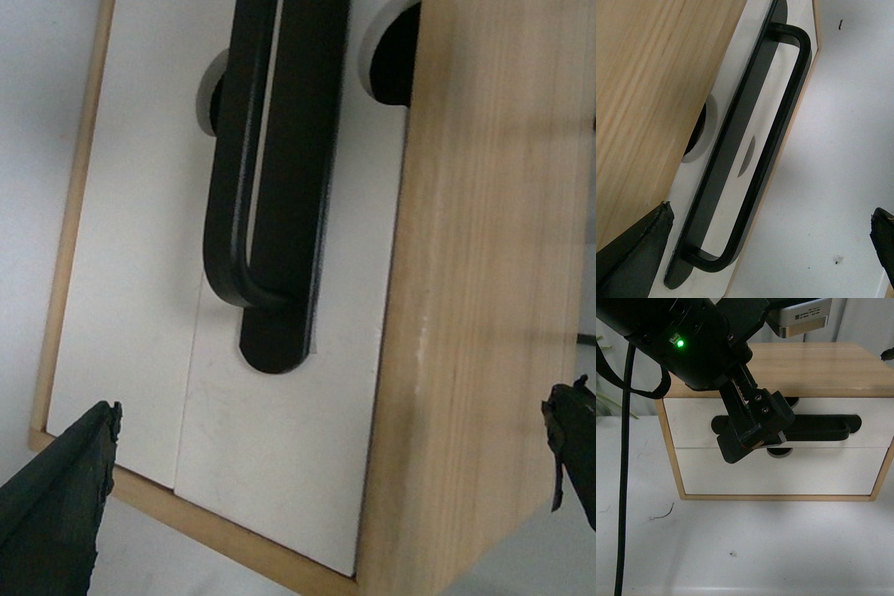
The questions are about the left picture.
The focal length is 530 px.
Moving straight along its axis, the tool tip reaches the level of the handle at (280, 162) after 8.9cm.
